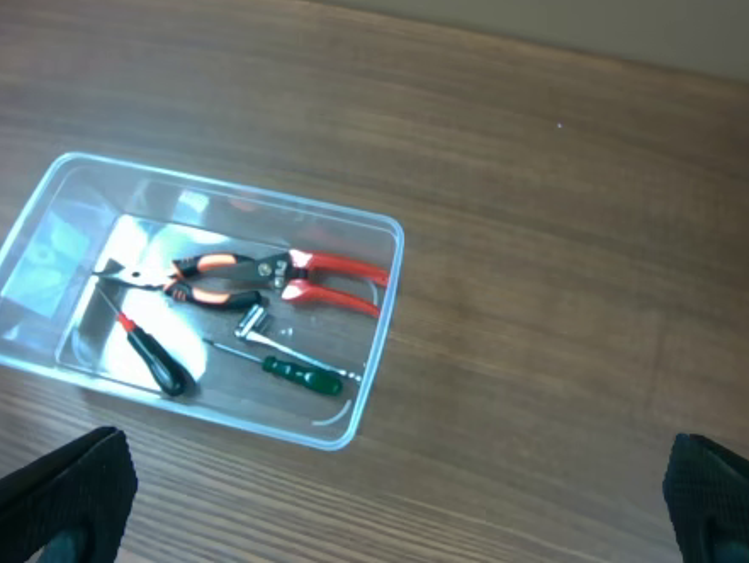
| the screwdriver at 315,378 along-axis offset from the jaw tips (mm) | 320 |
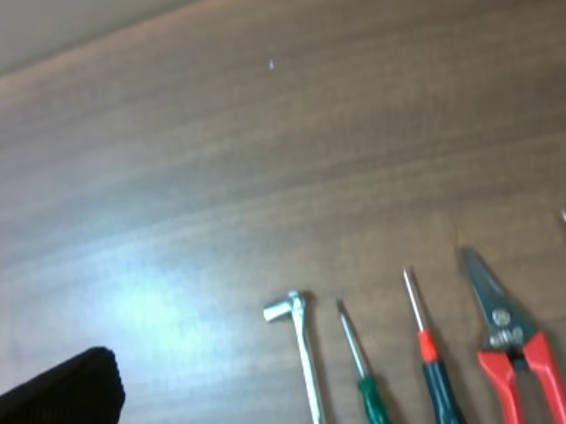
| the screwdriver at 375,411 along-axis offset from the jaw tips (mm) | 188 |
